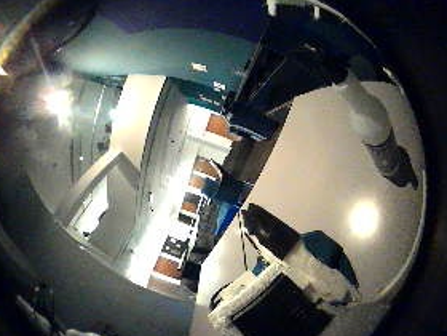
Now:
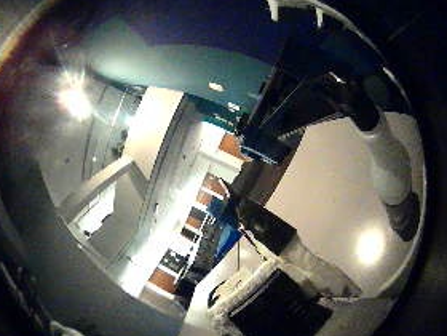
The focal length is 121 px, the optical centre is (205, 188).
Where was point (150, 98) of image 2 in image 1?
[131, 87]
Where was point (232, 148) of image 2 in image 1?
[219, 128]
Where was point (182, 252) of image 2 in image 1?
[182, 236]
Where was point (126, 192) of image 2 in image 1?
[119, 186]
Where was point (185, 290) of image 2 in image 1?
[191, 272]
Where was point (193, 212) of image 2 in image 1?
[188, 197]
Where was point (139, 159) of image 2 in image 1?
[127, 150]
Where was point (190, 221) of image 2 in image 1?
[186, 207]
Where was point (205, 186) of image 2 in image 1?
[196, 169]
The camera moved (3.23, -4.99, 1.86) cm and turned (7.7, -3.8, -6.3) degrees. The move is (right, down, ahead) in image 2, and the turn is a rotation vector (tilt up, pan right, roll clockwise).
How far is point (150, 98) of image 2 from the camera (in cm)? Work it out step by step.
In image 1: (131, 87)
Lens distortion: too large to triangulate
Depth ≈ 334.1 cm
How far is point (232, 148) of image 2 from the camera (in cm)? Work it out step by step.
In image 1: (219, 128)
Lens distortion: small
Corrected for the turn = (219, 128) rotated by (-7.7, 3.8, 6.3) degrees = (232, 149)
Shift in y = 149 - 148 = 1 px, too small to triangulate
Depth ≈ 592.9 cm
